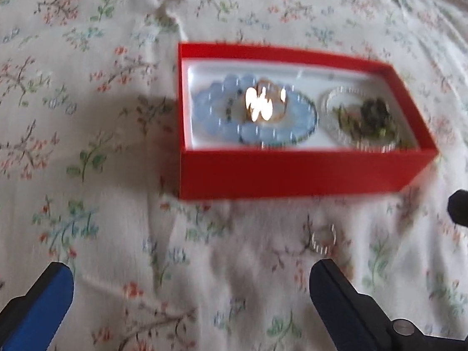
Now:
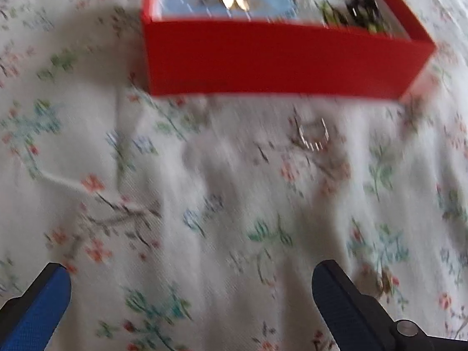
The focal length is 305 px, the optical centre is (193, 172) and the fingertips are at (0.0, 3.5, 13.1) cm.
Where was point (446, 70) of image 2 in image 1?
[443, 153]
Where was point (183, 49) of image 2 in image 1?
[215, 171]
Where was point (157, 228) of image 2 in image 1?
[192, 331]
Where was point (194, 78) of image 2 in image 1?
[221, 189]
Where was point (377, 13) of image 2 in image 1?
[387, 115]
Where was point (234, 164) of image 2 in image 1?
[255, 271]
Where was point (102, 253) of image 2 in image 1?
out of view
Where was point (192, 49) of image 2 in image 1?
[223, 171]
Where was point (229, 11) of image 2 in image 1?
[256, 125]
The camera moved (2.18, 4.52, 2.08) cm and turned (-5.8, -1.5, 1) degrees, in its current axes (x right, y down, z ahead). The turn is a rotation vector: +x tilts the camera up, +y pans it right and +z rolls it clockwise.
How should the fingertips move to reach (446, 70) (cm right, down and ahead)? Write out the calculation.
In image 1: (443, 153)
Lens distortion: too large to triangulate
Depth ≈ 19.2 cm
Right of the camera ≈ 22.8 cm
Down from the camera ≈ -9.2 cm
Offset = (right, down, depth) - fingertips = (22.8, -9.2, 19.2) - (0.0, 3.5, 13.1) = (22.8, -12.7, 6.1) cm
Would the fingertips close on that exact spot? no
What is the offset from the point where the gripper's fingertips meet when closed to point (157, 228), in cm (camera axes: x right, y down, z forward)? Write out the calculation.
In image 1: (192, 331)
Lens distortion: too large to triangulate
Depth ≈ 14.3 cm
Right of the camera = (x - centre x) · depth / focal length = (157 - 193) · 14.3 / 305 = -1.7 cm
Down from the camera = (y - centre y) · depth / focal length = (228 - 172) · 14.3 / 305 = 2.6 cm
Offset = (right, down, depth) - fingertips = (-1.7, 2.6, 14.3) - (0.0, 3.5, 13.1) = (-1.7, -0.9, 1.2) cm
Would the fingertips close on that exact spot? maybe
